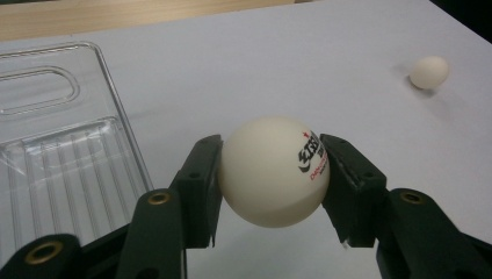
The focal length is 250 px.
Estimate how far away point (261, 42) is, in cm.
30.9
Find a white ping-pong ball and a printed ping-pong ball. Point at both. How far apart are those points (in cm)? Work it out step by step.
White ping-pong ball: pixel (429, 73), depth ≈ 29.5 cm
Printed ping-pong ball: pixel (274, 169), depth ≈ 6.2 cm
Gap in the image plane ≈ 22.8 cm
Depth gap = 29.5 − 6.2 = 23.3 cm
Distance = √(gap in the image plane² + depth gap²) = √(22.8² + 23.3²) = 32.6 cm
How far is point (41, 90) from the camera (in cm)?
21.0
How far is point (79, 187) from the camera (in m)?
0.177
